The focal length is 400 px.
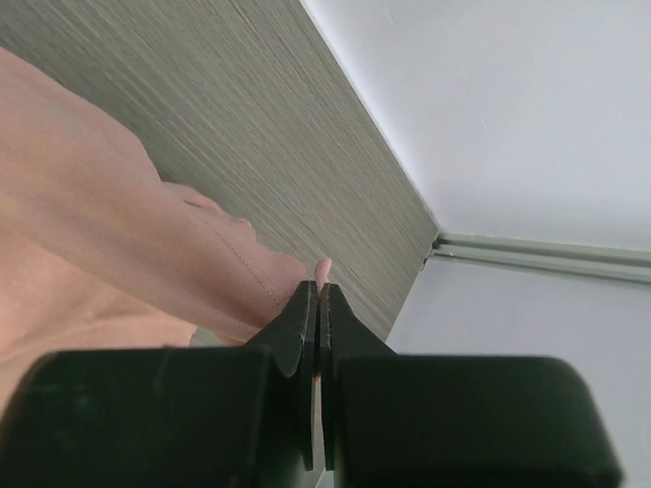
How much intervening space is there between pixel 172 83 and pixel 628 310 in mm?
467

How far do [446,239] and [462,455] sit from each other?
0.556m

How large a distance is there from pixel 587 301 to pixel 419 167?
23.5 centimetres

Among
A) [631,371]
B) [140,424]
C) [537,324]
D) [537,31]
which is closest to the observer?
[140,424]

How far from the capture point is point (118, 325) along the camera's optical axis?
0.709ft

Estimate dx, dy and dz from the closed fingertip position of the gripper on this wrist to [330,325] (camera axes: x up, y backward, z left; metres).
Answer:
(-0.002, 0.051, -0.004)

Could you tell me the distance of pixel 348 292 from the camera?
416mm

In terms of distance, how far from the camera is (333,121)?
37.5cm

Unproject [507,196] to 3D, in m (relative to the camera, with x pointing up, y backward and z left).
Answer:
(0.052, -0.443, -0.201)

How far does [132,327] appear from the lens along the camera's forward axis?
21.7cm

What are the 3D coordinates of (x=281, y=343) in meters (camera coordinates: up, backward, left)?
(-0.022, -0.087, 0.010)

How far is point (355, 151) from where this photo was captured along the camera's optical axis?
0.401 metres

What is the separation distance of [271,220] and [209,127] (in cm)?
8.9

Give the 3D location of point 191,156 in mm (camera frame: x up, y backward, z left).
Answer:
(62, -281, 96)

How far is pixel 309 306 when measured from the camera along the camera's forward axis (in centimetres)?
11.4

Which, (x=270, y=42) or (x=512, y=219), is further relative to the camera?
(x=512, y=219)

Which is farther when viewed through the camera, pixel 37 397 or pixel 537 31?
pixel 537 31

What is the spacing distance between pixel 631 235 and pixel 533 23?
25.0 centimetres

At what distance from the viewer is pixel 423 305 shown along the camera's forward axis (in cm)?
53.1

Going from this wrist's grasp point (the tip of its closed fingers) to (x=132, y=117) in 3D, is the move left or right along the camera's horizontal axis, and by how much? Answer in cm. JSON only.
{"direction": "left", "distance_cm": 12.0}

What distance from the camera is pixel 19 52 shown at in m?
0.209

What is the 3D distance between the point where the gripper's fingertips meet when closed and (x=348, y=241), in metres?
0.260

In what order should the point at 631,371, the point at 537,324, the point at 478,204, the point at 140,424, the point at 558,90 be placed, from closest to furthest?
the point at 140,424
the point at 558,90
the point at 631,371
the point at 537,324
the point at 478,204

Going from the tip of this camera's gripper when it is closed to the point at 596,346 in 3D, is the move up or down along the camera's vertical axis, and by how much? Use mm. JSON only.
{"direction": "down", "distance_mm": 86}

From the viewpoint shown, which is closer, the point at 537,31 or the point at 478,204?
the point at 537,31

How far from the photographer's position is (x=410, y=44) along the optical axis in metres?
0.339

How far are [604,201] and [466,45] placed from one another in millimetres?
206
